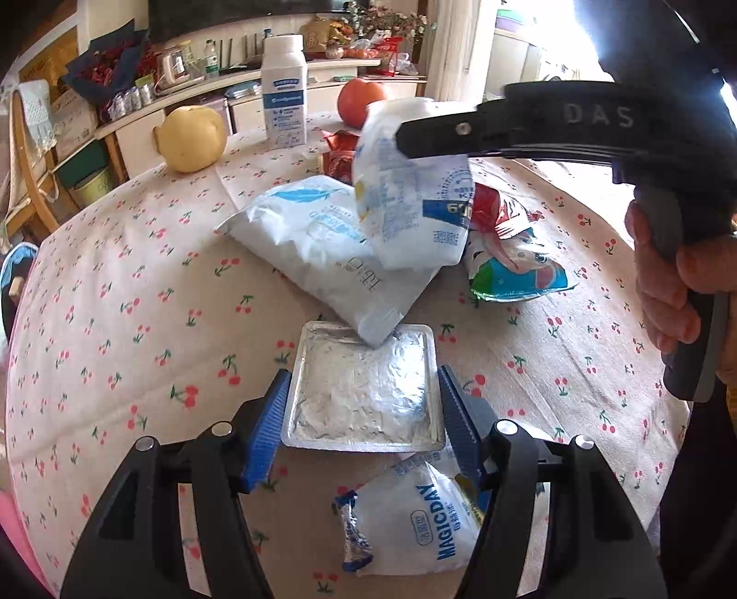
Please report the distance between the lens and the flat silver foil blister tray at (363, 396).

4.4 in or so.

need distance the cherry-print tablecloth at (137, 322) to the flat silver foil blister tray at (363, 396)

That's roughly 5.8 in.

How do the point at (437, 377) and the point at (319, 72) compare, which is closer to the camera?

The point at (437, 377), by the look of it.

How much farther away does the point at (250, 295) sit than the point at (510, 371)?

The point at (250, 295) is farther by 0.8 in.

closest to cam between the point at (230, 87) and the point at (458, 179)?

Should be the point at (458, 179).

